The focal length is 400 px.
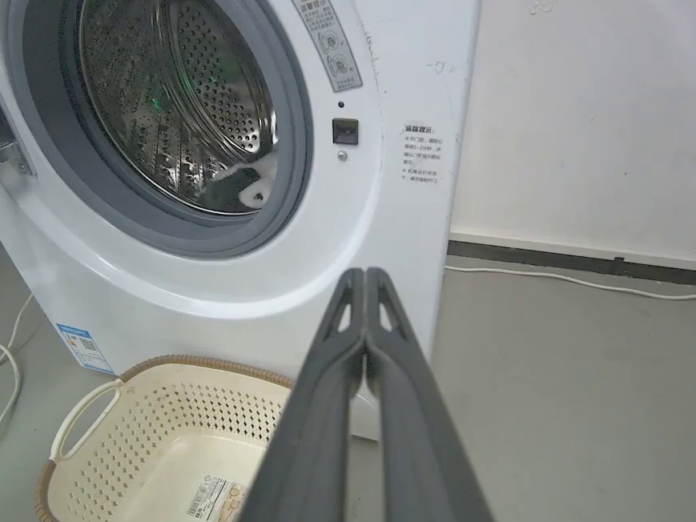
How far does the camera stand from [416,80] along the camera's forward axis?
10.93 inches

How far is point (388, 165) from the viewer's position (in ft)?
1.05

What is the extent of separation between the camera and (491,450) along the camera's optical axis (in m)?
0.58

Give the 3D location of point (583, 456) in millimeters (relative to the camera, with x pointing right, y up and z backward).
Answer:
(350, -291, -569)

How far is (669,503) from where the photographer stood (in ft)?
1.67

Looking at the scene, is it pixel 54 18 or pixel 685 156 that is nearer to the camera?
pixel 54 18

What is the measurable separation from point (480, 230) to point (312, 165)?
665 millimetres

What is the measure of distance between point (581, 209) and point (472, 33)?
2.339 ft

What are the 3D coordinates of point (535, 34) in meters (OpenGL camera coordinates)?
(0.338, 0.409, -0.685)

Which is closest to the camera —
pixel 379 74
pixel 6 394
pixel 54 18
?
pixel 379 74

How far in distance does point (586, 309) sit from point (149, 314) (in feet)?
2.69

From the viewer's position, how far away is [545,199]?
2.751 ft

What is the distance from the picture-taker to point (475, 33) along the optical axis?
0.25 meters

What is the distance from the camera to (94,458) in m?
0.50

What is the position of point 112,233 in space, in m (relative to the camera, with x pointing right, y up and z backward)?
(-0.299, 0.036, -0.499)

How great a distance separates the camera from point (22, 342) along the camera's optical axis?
0.80 meters

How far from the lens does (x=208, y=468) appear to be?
0.57 metres

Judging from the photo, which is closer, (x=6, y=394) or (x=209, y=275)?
(x=209, y=275)

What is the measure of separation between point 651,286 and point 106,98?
107.2 centimetres

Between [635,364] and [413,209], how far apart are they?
0.63m

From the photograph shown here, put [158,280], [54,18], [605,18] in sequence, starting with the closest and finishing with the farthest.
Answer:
1. [54,18]
2. [158,280]
3. [605,18]

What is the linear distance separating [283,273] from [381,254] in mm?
133
